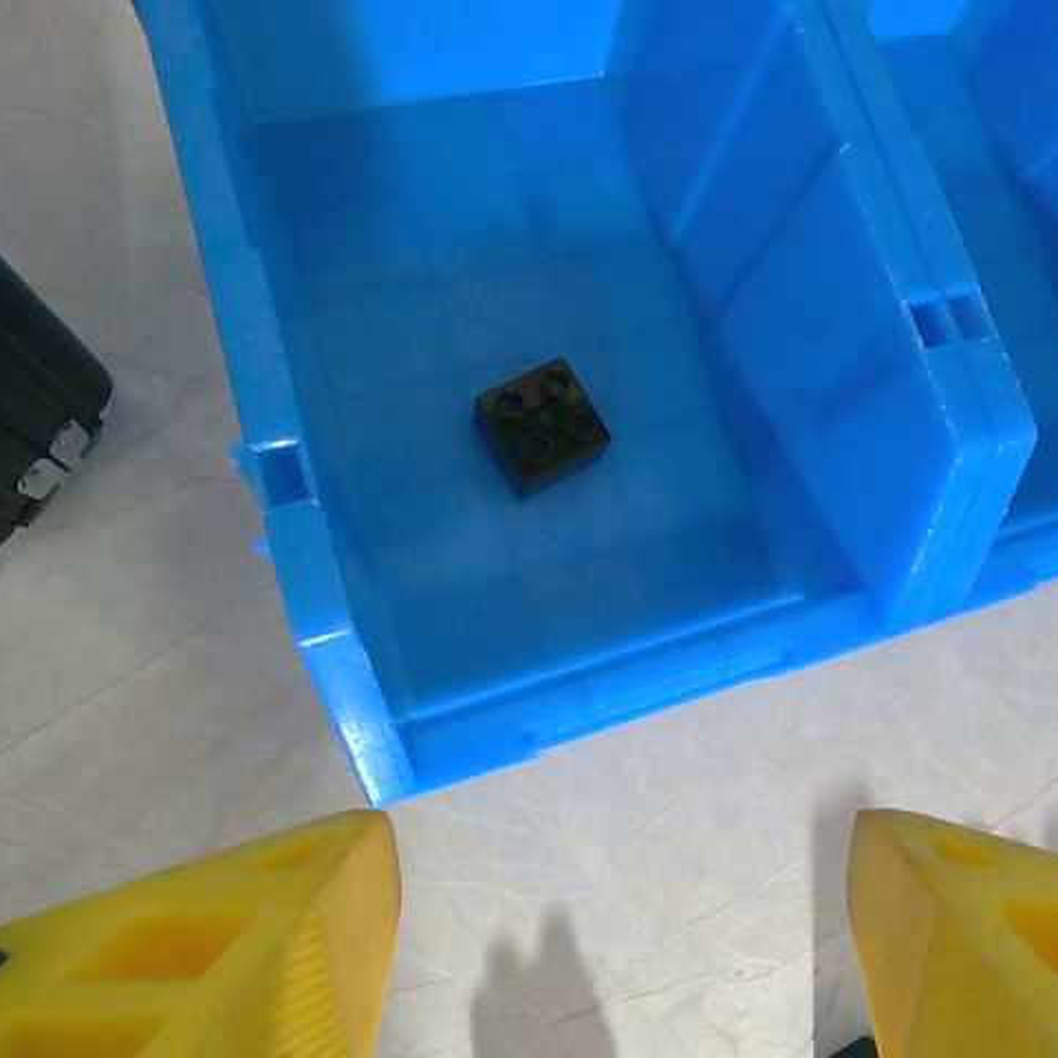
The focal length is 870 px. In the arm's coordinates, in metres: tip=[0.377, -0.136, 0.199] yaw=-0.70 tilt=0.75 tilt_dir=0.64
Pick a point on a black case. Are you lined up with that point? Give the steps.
Black case: at (14, 386)
Spot straight below the gripper: (495, 807)
Offset right in the picture ~ -0.120 m
Offset up in the picture ~ 0.098 m
Picture right, in the arm's axes = (cos(yaw), sin(yaw)) = (cos(-0.70), sin(-0.70)) = (0.765, -0.644)
Picture up, in the arm's axes = (-sin(yaw), cos(yaw)) = (0.644, 0.765)
Move = offset right * picture right + offset up * picture up = -0.120 * (0.765, -0.644) + 0.098 * (0.644, 0.765) = (-0.029, 0.152) m
New position = tip + move = (0.377, -0.136) + (-0.029, 0.152) = (0.348, 0.016) m
Distance to move = sqrt((-0.029)**2 + 0.152**2) = 0.155 m
Lined up (within 0.02 m)? 0.155 >= 0.02, so no
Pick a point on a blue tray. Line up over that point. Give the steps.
Blue tray: at (933, 303)
Spot straight below the gripper: (495, 807)
Offset right in the picture ~ 0.086 m
Offset up in the picture ~ 0.110 m
Picture right, in the arm's axes = (cos(yaw), sin(yaw)) = (cos(-0.70), sin(-0.70)) = (0.765, -0.644)
Picture up, in the arm's axes = (-sin(yaw), cos(yaw)) = (0.644, 0.765)
Move = offset right * picture right + offset up * picture up = 0.086 * (0.765, -0.644) + 0.110 * (0.644, 0.765) = (0.137, 0.029) m
New position = tip + move = (0.377, -0.136) + (0.137, 0.029) = (0.514, -0.107) m
Distance to move = sqrt(0.137**2 + 0.029**2) = 0.140 m
Lined up already (within 0.02 m)? 0.140 >= 0.02, so no
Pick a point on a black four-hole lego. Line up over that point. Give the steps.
Black four-hole lego: at (543, 428)
Spot straight below the gripper: (495, 807)
Offset right in the picture ~ 0.010 m
Offset up in the picture ~ 0.111 m
Picture right, in the arm's axes = (cos(yaw), sin(yaw)) = (cos(-0.70), sin(-0.70)) = (0.765, -0.644)
Picture up, in the arm's axes = (-sin(yaw), cos(yaw)) = (0.644, 0.765)
Move = offset right * picture right + offset up * picture up = 0.010 * (0.765, -0.644) + 0.111 * (0.644, 0.765) = (0.079, 0.078) m
New position = tip + move = (0.377, -0.136) + (0.079, 0.078) = (0.456, -0.058) m
Distance to move = sqrt(0.079**2 + 0.078**2) = 0.111 m
Lined up already (within 0.02 m)? 0.111 >= 0.02, so no
